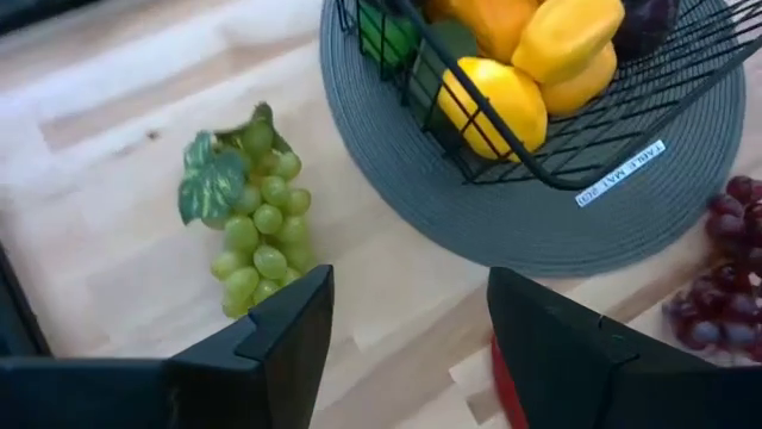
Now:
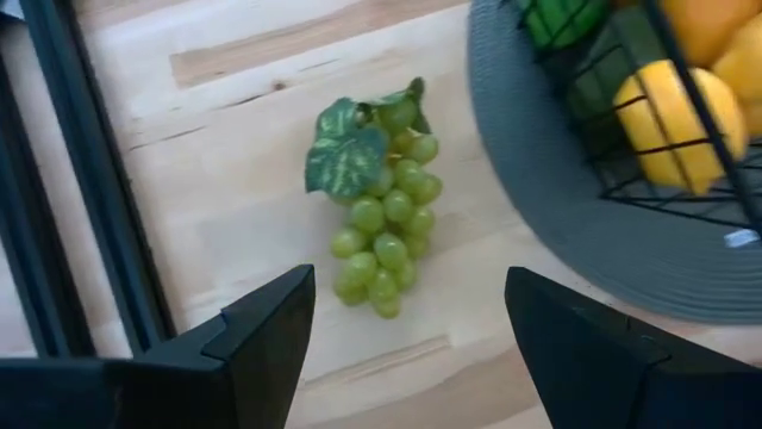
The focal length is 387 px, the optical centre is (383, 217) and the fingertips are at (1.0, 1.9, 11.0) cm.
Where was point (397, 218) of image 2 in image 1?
[269, 230]
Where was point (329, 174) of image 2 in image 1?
[197, 201]
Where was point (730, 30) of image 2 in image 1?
[519, 30]
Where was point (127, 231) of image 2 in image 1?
[7, 304]
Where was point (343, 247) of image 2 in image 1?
[224, 267]
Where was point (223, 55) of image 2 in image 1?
[93, 115]
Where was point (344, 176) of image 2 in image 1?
[210, 200]
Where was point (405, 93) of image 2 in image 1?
[257, 119]
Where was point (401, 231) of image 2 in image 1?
[277, 242]
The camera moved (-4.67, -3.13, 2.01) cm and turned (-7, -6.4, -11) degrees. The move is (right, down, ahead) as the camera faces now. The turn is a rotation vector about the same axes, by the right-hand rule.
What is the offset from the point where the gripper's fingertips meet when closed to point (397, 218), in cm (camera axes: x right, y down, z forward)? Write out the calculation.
In image 1: (269, 230)
Lens distortion: small
With the camera's turn undone = (269, 230) rotated by (7, 6.4, 11) degrees = (318, 166)
Shift in x = 318 - 397 = -79 px
Pixels from centre = 318 - 383 = -65 px
Depth = (focal length * move right - pixels from centre * move ahead) / shift = (387 * (-4.67) - (-65) * 2.01) / (-79) = (-1807.29 - (-130.65)) / (-79) = -1676.64 / (-79) = 21.2 cm
Right of the camera = (x - centre x) * depth / focal length = (397 - 383) * 21.2 / 387 = 0.8 cm
Down from the camera = (y - centre y) * depth / focal length = (218 - 217) * 21.2 / 387 = 0.1 cm
From the fingertips = (right, down, depth) - fingertips = (0.8, 0.1, 21.2) - (1.0, 1.9, 11.0) = (-0.2, -1.8, 10.2) cm
Would the fingertips close on that exact spot? no
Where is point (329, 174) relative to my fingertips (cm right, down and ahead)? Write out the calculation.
In image 1: (197, 201)
Lens distortion: small
With the camera's turn undone = (197, 201) rotated by (7, 6.4, 11) degrees = (255, 125)
Shift in x = 255 - 329 = -74 px
Pixels from centre = 255 - 383 = -128 px
Depth = (focal length * move right - pixels from centre * move ahead) / shift = (387 * (-4.67) - (-128) * 2.01) / (-74) = (-1807.29 - (-257.28)) / (-74) = -1550.01 / (-74) = 20.9 cm
Right of the camera = (x - centre x) * depth / focal length = (329 - 383) * 20.9 / 387 = -2.9 cm
Down from the camera = (y - centre y) * depth / focal length = (174 - 217) * 20.9 / 387 = -2.3 cm
From the fingertips = (right, down, depth) - fingertips = (-2.9, -2.3, 20.9) - (1.0, 1.9, 11.0) = (-3.9, -4.2, 9.9) cm
Would the fingertips close on that exact spot? no
